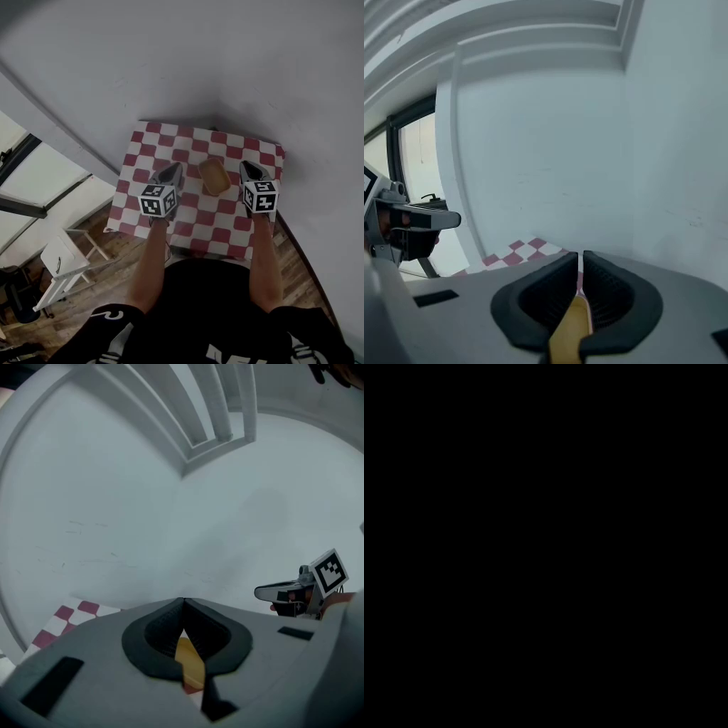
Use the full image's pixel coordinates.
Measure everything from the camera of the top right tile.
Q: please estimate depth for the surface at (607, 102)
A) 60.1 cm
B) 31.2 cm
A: A
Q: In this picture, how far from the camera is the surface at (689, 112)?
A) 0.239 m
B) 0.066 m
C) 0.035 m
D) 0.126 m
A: A
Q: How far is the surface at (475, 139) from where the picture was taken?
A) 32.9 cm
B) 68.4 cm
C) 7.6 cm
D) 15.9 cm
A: B
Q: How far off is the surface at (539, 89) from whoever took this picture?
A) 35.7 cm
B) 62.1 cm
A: B
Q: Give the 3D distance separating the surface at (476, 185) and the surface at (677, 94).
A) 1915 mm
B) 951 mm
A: B
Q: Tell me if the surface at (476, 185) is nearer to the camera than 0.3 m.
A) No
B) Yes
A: A
